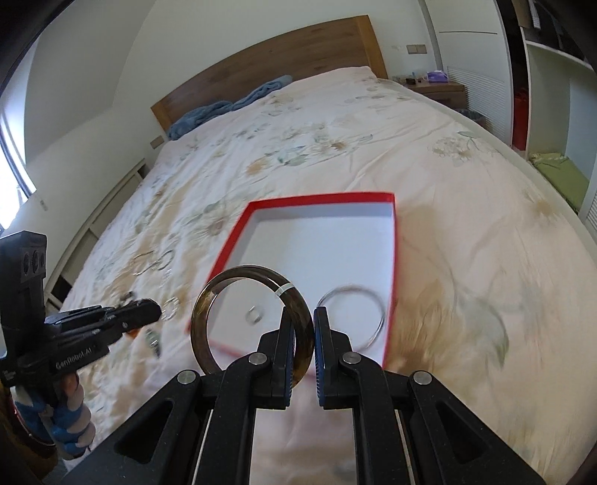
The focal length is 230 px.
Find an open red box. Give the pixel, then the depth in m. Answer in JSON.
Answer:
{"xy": [325, 197], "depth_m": 0.286}

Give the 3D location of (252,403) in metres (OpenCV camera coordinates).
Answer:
(-0.017, 0.047, 0.061)

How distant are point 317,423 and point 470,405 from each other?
0.424 ft

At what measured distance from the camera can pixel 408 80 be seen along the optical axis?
112.4 centimetres

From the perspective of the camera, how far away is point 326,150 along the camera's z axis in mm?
458

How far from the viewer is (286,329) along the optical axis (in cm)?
9.8

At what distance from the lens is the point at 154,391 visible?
0.23 metres

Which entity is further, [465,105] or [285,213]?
[465,105]

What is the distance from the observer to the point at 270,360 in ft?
0.26

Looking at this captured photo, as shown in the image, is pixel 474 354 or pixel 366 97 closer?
pixel 474 354

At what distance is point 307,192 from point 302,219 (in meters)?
0.07

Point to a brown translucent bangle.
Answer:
[231, 276]

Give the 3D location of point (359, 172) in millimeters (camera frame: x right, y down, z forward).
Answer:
(89, -132, 348)

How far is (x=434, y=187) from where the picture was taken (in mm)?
266

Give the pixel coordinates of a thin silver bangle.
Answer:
(351,287)

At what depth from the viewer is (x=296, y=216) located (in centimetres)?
32.3

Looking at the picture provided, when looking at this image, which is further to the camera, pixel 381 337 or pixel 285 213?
pixel 285 213

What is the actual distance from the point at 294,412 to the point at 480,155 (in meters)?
0.44

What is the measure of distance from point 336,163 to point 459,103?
1465 mm

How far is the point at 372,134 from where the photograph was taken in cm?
44.9

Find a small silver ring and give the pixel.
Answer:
(255,315)
